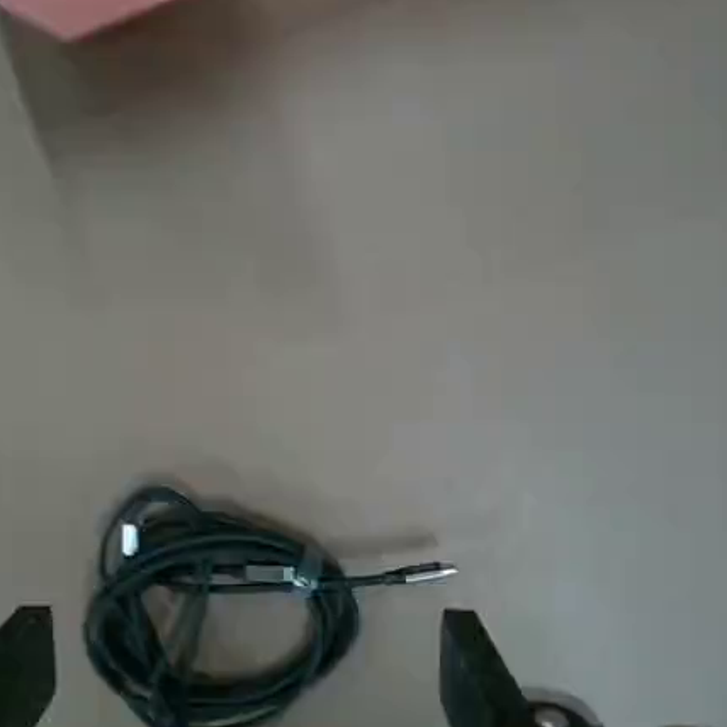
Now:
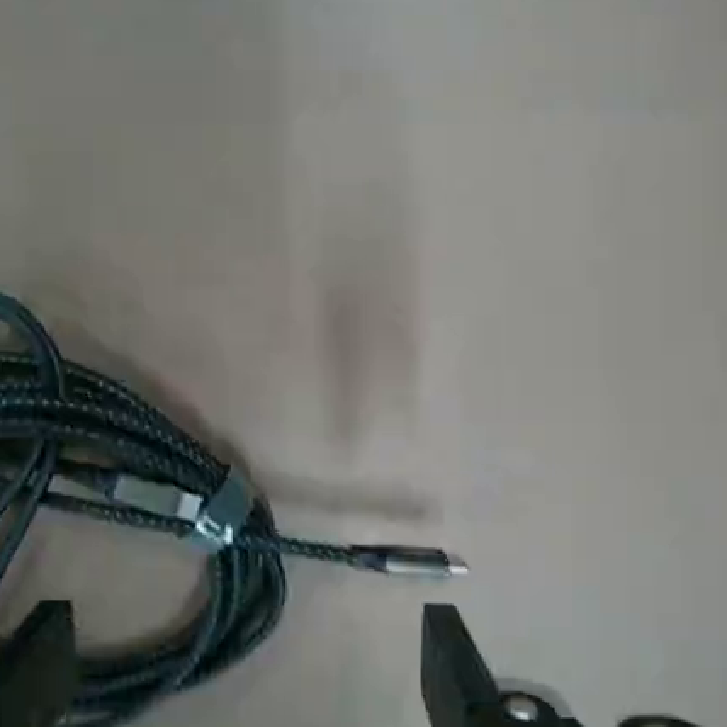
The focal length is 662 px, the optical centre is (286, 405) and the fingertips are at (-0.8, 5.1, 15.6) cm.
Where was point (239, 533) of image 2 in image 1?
[319, 582]
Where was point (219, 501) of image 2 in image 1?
[304, 567]
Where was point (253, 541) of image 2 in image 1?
[330, 584]
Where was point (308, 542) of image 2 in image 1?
[362, 577]
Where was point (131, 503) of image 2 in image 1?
[257, 580]
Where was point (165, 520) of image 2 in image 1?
[278, 585]
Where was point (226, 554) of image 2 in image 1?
[316, 596]
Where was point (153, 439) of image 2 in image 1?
[259, 542]
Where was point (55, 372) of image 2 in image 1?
[198, 521]
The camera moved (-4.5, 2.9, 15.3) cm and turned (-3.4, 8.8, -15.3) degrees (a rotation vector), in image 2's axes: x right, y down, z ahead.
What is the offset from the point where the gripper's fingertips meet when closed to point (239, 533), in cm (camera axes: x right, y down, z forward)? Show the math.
Same point in image 1: (319, 582)
Lens distortion: small
Corrected for the turn = (319, 582) rotated by (3.4, -8.8, 15.3) degrees = (176, 531)
Disparity in x = 176 - 239 = -63 px
Pixels from centre = 176 - 286 = -110 px
Depth = (focal length × move right - pixels from centre × move ahead) / disparity = (662 × (-4.5) - (-110) × 15.3) / (-63) = (-2979 - (-1683)) / (-63) = -1296 / (-63) = 20.6 cm
Right of the camera = (x - centre x) × depth / focal length = (239 - 286) × 20.6 / 662 = -1.5 cm
Down from the camera = (y - centre y) × depth / focal length = (533 - 405) × 20.6 / 662 = 4.0 cm
Offset = (right, down, depth) - fingertips = (-1.5, 4.0, 20.6) - (-0.8, 5.1, 15.6) = (-0.7, -1.1, 5.0) cm
Between the fingers? no
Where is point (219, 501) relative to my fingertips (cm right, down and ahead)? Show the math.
Same point in image 1: (304, 567)
Lens distortion: small
Corrected for the turn = (304, 567) rotated by (3.4, -8.8, 15.3) degrees = (165, 514)
Disparity in x = 165 - 219 = -54 px
Pixels from centre = 165 - 286 = -121 px
Depth = (focal length × move right - pixels from centre × move ahead) / disparity = (662 × (-4.5) - (-121) × 15.3) / (-54) = (-2979 - (-1851.3)) / (-54) = -1127.7 / (-54) = 20.9 cm
Right of the camera = (x - centre x) × depth / focal length = (219 - 286) × 20.9 / 662 = -2.1 cm
Down from the camera = (y - centre y) × depth / focal length = (501 - 405) × 20.9 / 662 = 3.0 cm
Offset = (right, down, depth) - fingertips = (-2.1, 3.0, 20.9) - (-0.8, 5.1, 15.6) = (-1.3, -2.1, 5.3) cm
Between the fingers? no
